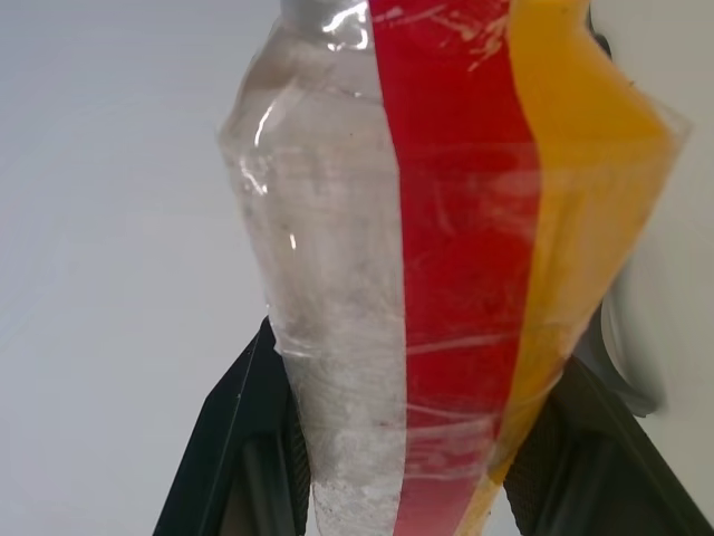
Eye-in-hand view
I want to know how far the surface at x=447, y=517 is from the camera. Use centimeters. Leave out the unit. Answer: 7.9
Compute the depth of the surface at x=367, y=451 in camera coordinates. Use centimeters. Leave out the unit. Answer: 6.8
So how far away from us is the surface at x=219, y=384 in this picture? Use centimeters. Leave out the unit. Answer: 6.9
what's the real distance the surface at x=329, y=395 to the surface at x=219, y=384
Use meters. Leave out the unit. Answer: 0.017
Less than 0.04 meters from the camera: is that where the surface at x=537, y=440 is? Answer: no
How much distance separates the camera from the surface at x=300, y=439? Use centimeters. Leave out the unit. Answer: 7.0
